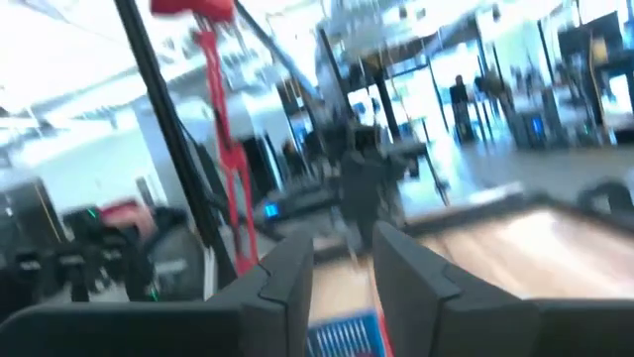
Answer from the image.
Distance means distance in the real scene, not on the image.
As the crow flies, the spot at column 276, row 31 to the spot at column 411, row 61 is 1.9m.
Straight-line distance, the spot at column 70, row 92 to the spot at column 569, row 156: 5.6m.
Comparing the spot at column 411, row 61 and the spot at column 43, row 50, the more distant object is the spot at column 411, row 61.
